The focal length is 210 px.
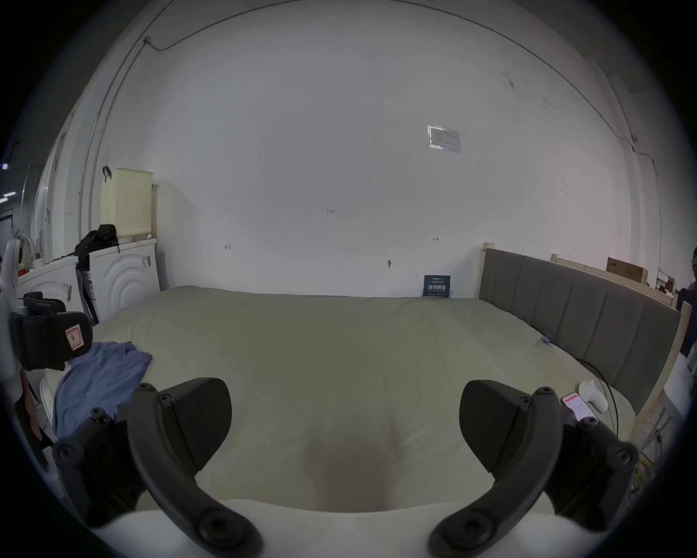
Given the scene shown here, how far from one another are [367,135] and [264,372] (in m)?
1.203

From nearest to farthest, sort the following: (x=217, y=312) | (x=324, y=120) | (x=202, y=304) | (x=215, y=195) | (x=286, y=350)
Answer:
(x=286, y=350), (x=217, y=312), (x=202, y=304), (x=324, y=120), (x=215, y=195)

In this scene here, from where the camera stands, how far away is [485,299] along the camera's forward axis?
100.1 centimetres

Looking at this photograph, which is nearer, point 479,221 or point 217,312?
point 217,312

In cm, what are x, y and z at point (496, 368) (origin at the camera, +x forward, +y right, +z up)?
(45.6, 42.4, -25.6)

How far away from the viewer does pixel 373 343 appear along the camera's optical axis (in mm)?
638

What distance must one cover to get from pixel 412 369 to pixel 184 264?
1.496 metres

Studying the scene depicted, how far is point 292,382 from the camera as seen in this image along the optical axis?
443 mm

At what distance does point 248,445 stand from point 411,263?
1.109 m

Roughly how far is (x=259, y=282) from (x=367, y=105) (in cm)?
123.9

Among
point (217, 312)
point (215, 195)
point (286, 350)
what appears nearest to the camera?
point (286, 350)

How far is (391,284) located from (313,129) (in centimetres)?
100.8

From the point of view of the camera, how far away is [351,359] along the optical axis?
1.811 ft

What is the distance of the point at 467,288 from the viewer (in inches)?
46.55

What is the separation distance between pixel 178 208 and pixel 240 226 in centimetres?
56.2

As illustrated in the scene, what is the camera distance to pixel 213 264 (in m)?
1.138

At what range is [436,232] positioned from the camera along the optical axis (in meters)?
1.106

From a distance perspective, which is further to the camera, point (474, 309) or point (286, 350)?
point (474, 309)

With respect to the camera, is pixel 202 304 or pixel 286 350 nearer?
pixel 286 350

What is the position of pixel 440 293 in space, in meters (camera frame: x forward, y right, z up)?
(1.184, 0.565, -0.088)

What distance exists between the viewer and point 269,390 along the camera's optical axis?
0.407 metres

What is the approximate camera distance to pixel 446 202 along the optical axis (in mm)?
1064

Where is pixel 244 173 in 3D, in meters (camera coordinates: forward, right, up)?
(1.010, -0.609, 0.623)
